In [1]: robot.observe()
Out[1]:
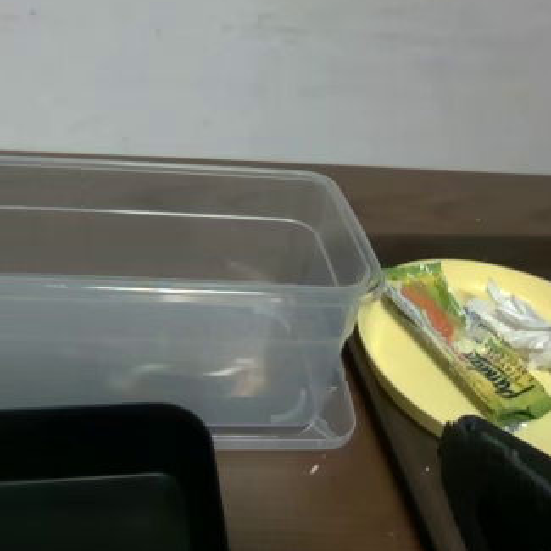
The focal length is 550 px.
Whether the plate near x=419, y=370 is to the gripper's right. Yes.
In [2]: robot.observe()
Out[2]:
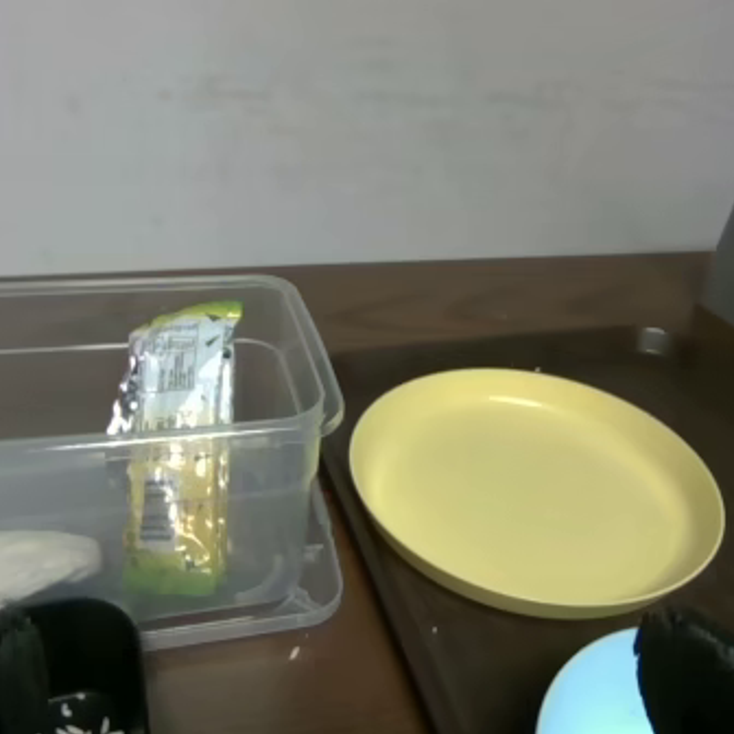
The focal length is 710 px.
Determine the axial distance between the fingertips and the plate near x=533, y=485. 245 millimetres in the pointing direction.
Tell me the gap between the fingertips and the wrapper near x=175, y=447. 156 millimetres from the fingertips.
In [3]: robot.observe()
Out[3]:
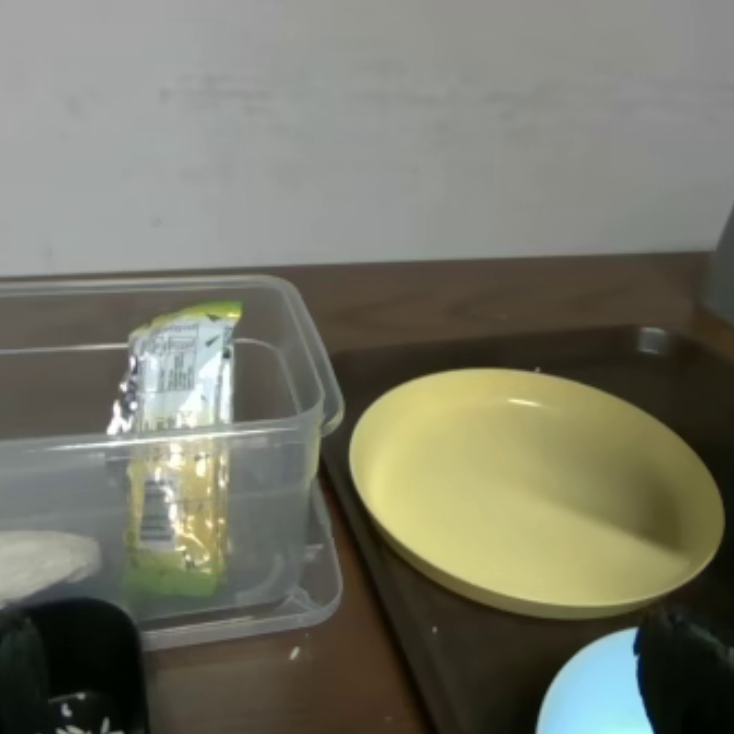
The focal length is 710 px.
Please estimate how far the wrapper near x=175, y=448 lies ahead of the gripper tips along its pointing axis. 138 millimetres from the fingertips.
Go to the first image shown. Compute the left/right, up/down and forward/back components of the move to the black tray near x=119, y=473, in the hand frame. 43 millimetres to the left, 143 millimetres down and 123 millimetres forward in the gripper frame.
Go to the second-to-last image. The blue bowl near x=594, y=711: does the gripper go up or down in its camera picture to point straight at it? Move down in the image.
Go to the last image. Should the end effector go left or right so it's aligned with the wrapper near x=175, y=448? The answer is left.
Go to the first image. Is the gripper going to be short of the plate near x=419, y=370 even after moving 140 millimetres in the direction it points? Yes.
